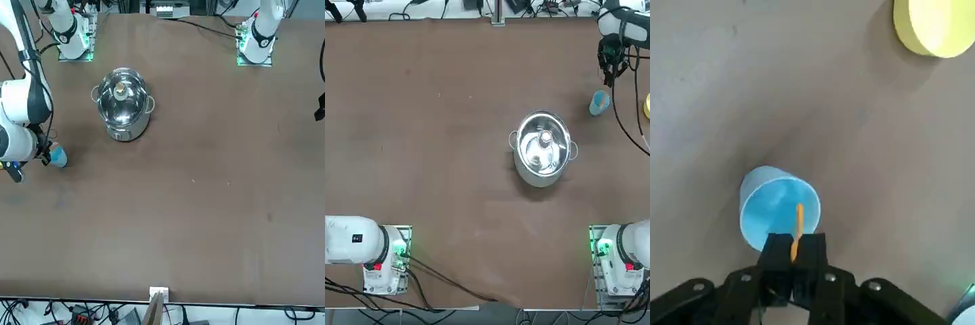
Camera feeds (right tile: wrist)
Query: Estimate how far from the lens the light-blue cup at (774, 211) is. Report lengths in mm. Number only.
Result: 313
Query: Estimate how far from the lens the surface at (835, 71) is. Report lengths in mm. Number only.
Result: 320
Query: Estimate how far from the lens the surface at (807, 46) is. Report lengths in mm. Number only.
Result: 302
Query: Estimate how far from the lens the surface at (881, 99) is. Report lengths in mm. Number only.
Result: 349
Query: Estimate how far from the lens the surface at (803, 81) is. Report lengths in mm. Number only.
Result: 308
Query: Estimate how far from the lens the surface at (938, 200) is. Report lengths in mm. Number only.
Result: 424
